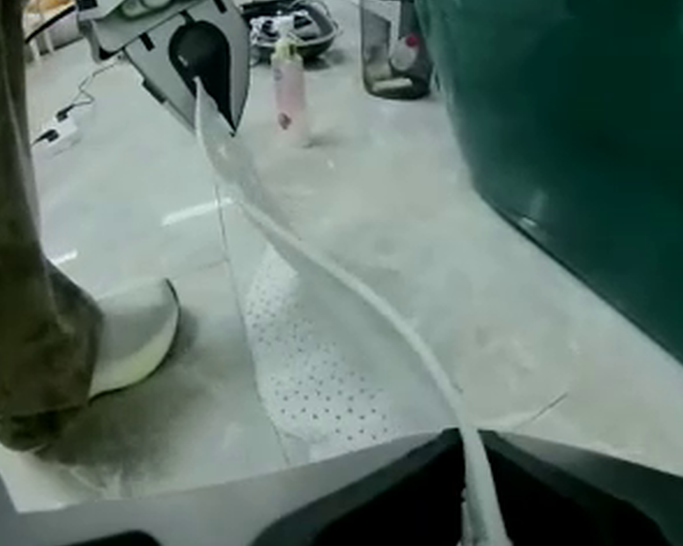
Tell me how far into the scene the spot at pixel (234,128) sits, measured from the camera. The camera is 28.8 cm from the spot at pixel (234,128).
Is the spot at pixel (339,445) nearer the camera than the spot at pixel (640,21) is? No.
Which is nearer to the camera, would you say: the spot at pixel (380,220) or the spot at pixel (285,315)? The spot at pixel (285,315) is in front.
